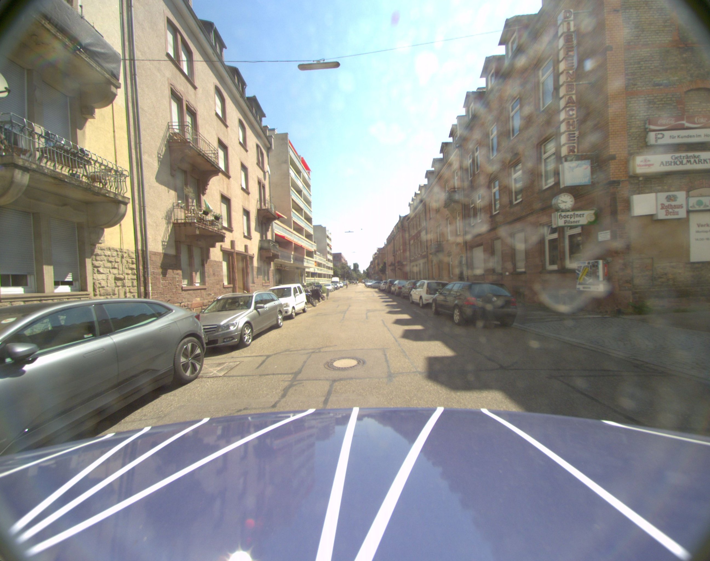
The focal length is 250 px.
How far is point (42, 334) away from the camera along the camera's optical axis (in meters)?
2.53

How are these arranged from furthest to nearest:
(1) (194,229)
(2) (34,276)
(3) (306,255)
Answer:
(3) (306,255)
(1) (194,229)
(2) (34,276)

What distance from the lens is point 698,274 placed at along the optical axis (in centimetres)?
776

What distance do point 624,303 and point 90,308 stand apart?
645 inches

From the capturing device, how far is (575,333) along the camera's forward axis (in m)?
7.05

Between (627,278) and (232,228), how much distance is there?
1920 cm

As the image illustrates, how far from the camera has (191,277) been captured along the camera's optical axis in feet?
39.8

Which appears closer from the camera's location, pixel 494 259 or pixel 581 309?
pixel 581 309

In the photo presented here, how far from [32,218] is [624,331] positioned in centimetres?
1563

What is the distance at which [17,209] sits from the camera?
19.3 feet

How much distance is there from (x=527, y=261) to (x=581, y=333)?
237 inches

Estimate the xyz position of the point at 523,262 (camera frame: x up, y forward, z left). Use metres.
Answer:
(1.04, 12.76, -8.53)

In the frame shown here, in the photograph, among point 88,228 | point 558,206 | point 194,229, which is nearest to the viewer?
point 88,228

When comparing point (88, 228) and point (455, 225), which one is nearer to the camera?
point (88, 228)

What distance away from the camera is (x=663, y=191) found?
779cm

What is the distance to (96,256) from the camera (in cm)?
761

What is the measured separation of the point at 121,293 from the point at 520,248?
1714cm

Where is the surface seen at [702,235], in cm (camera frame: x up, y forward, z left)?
(149, 775, -1076)

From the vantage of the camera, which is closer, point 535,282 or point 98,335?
point 98,335

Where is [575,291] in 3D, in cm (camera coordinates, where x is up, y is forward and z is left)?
(-30, 942, -826)

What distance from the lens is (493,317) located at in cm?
734

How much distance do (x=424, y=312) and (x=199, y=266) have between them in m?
11.8

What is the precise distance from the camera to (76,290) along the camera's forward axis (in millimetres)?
7254
